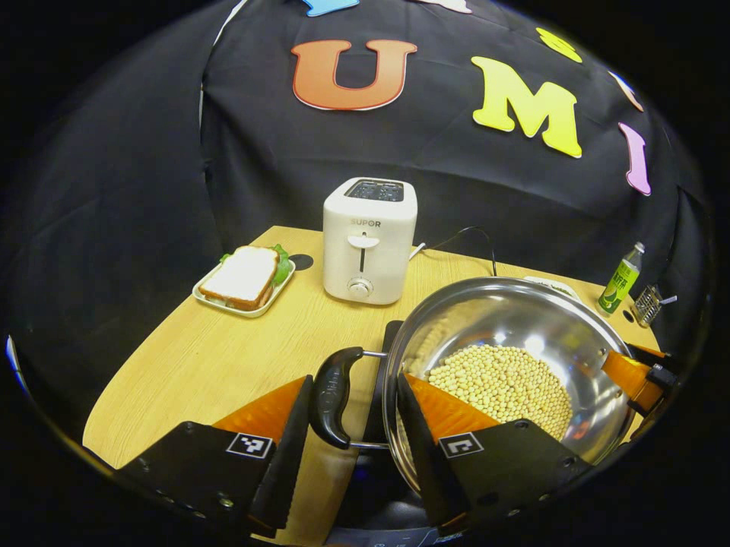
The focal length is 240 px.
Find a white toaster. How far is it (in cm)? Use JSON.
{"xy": [371, 206], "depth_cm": 28.1}
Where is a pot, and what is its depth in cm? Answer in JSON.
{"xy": [486, 310], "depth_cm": 23.7}
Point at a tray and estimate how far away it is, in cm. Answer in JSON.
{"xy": [276, 289], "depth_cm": 34.6}
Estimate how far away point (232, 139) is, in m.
0.47
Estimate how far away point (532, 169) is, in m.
0.45
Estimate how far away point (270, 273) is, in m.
0.33
